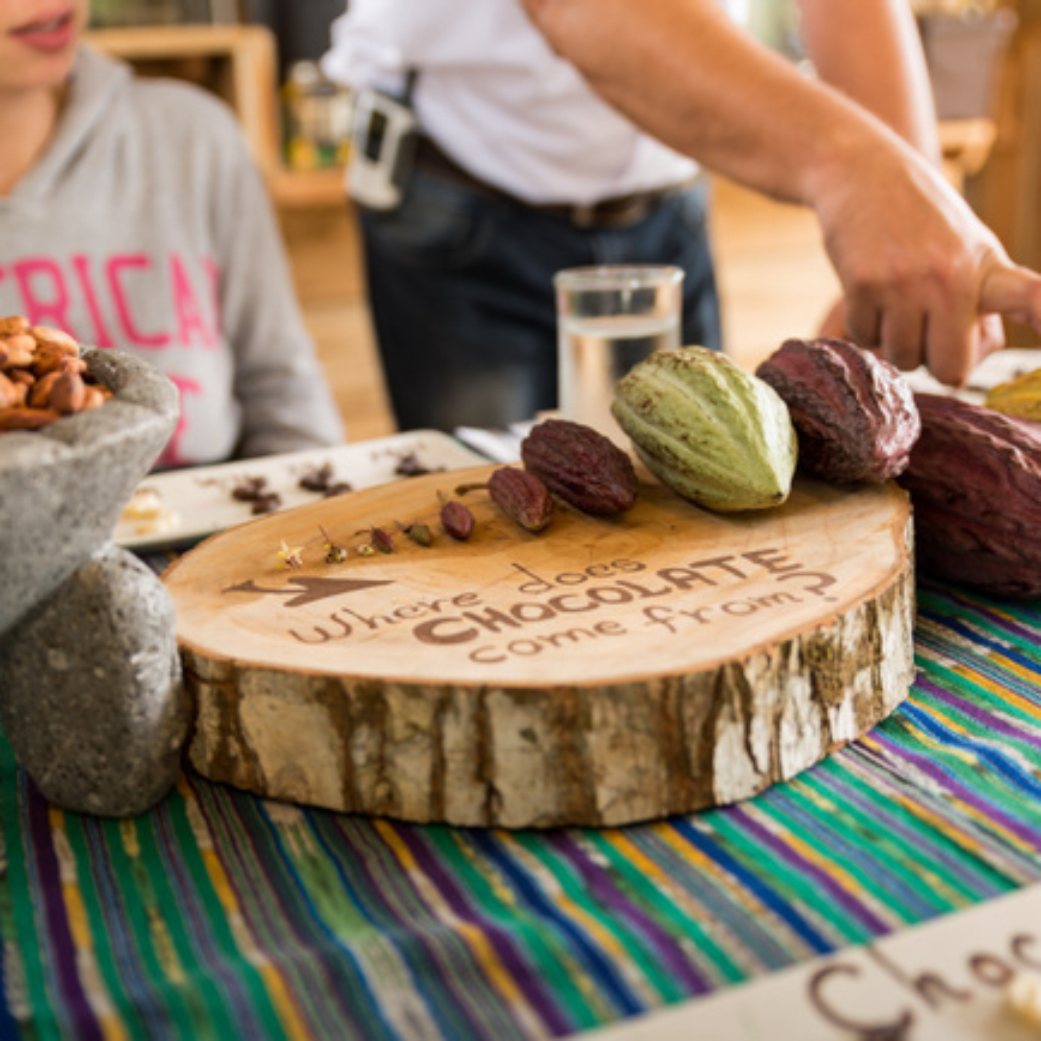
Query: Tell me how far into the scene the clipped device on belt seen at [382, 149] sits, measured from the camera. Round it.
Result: 188 cm.
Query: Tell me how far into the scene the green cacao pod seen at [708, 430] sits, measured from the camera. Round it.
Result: 108 cm.
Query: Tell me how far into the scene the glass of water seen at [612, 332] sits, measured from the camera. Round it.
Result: 136 cm.
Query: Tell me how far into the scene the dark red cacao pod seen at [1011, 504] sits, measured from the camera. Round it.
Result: 110 cm.
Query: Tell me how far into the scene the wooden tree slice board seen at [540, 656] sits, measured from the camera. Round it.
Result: 95 cm.
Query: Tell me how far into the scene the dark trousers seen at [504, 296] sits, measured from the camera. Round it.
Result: 189 cm.
